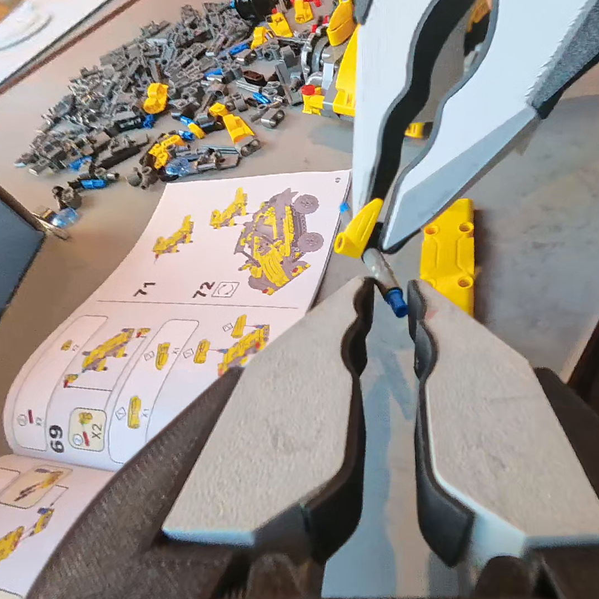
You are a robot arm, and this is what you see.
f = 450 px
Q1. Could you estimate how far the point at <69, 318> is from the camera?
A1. 258 mm

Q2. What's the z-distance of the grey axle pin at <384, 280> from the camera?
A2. 144 mm

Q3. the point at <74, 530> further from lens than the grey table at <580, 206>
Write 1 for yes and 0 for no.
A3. 0

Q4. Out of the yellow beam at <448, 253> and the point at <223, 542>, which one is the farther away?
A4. The yellow beam at <448, 253>

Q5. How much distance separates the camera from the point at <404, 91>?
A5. 139 mm

